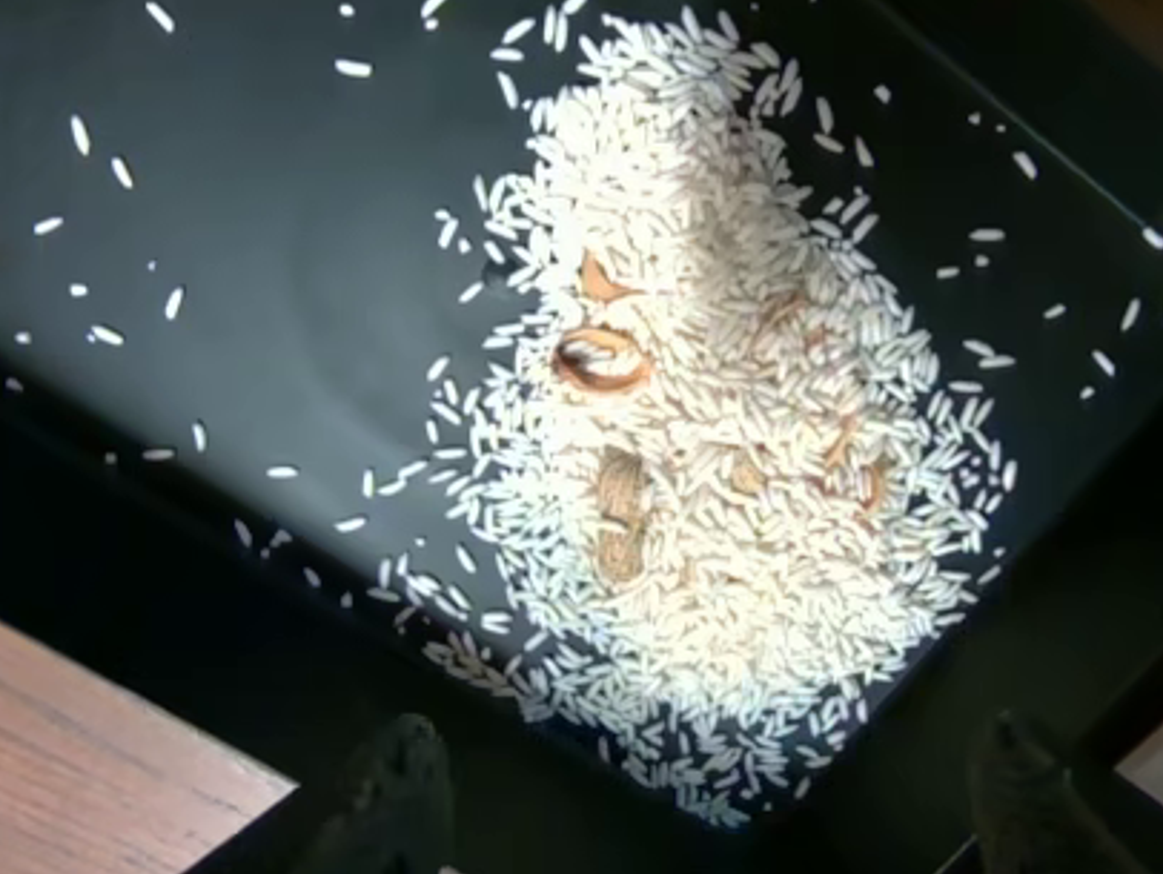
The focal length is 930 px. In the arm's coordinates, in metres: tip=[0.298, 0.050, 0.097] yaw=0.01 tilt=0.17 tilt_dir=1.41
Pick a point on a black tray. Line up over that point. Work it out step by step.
Black tray: at (158, 608)
Spot straight below the gripper: (686, 458)
Gap right in the picture ≈ -0.103 m
Gap up in the picture ≈ -0.027 m
Picture right, in the arm's axes = (cos(yaw), sin(yaw)) = (cos(0.01), sin(0.01)) = (1.000, 0.010)
Picture up, in the arm's axes = (-sin(yaw), cos(yaw)) = (-0.010, 1.000)
Move = gap right × picture right + gap up × picture up = -0.103 × (1.000, 0.010) + (-0.027) × (-0.010, 1.000) = (-0.103, -0.028) m
New position = tip + move = (0.298, 0.050) + (-0.103, -0.028) = (0.195, 0.022) m
Distance to move = √((-0.103)² + (-0.028)²) = 0.107 m
Lined up already (within 0.02 m)? 0.107 ≥ 0.02, so no
